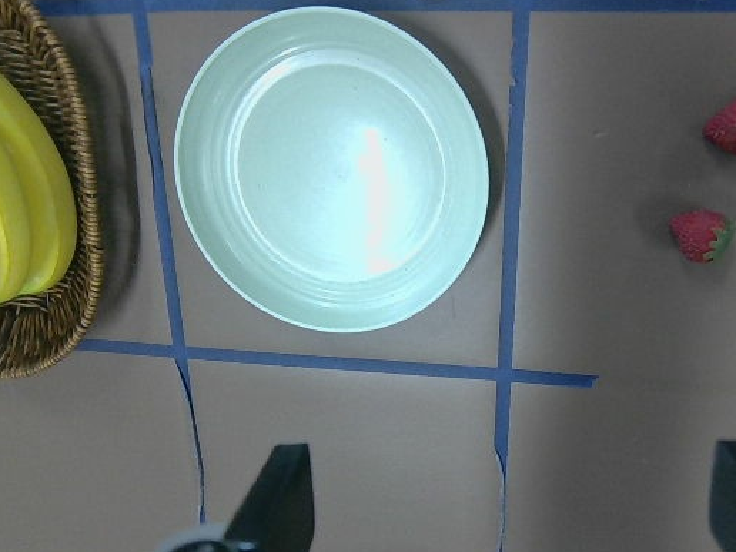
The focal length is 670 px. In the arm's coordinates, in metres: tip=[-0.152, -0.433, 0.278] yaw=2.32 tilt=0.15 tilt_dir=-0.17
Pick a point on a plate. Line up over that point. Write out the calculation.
Plate: pixel (331, 170)
Where the gripper would land: (540, 229)
Error right in the image ≈ -0.131 m
Error up in the image ≈ 0.038 m
Image right, in the arm's axes = (cos(yaw), sin(yaw)) = (cos(2.32), sin(2.32)) = (-0.681, 0.732)
Image up, in the arm's axes = (-sin(yaw), cos(yaw)) = (-0.732, -0.681)
Move = error right · image right + error up · image up = -0.131 · (-0.681, 0.732) + 0.038 · (-0.732, -0.681) = (0.061, -0.122) m
Target = tip + move = (-0.152, -0.433) + (0.061, -0.122) = (-0.091, -0.555) m
Distance to move = √(0.061² + (-0.122)²) = 0.136 m
Lined up already (within 0.02 m)? 0.136 ≥ 0.02, so no
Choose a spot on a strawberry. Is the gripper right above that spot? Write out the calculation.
Strawberry: pixel (702, 233)
Where the gripper would land: (540, 229)
Error right in the image ≈ 0.093 m
Error up in the image ≈ 0.003 m
Image right, in the arm's axes = (cos(yaw), sin(yaw)) = (cos(2.32), sin(2.32)) = (-0.681, 0.732)
Image up, in the arm's axes = (-sin(yaw), cos(yaw)) = (-0.732, -0.681)
Move = error right · image right + error up · image up = 0.093 · (-0.681, 0.732) + 0.003 · (-0.732, -0.681) = (-0.066, 0.066) m
Target = tip + move = (-0.152, -0.433) + (-0.066, 0.066) = (-0.218, -0.367) m
Distance to move = √((-0.066)² + 0.066²) = 0.093 m
Lined up (within 0.02 m)? 0.093 ≥ 0.02, so no
